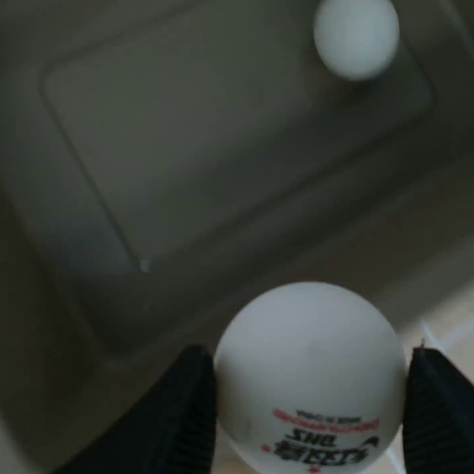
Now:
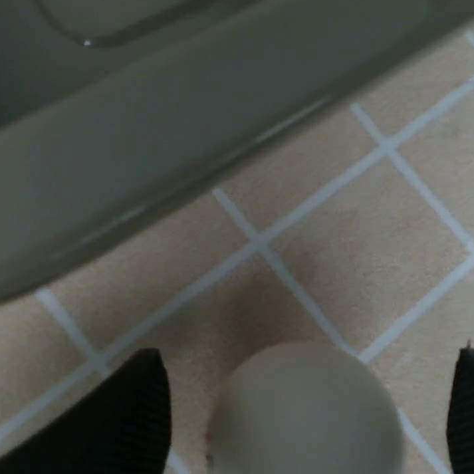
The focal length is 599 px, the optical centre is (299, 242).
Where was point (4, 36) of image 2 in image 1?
[97, 257]
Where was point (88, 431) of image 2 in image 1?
on the gripper
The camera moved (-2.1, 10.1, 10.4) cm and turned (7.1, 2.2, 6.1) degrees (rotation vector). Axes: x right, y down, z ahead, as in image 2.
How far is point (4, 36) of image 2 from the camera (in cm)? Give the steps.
Match in image 1: (97, 257)
Lens distortion: small
Corrected for the turn = (97, 257) rotated by (-7.1, -2.2, -6.1) degrees = (75, 356)
Shift in y = 356 - 36 = 320 px
Pixels from centre = 356 - 242 = 114 px
Depth = (focal length · move down - pixels from centre · move ahead) / shift = (599 · 10.1 - 114 · 10.4) / 320 = (6049.9 - 1185.6) / 320 = 4864.3 / 320 = 15.2 cm
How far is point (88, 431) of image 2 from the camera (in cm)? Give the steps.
Match in image 1: it moves with the camera, so can't triangulate
Depth by eye ≈ 8.4 cm
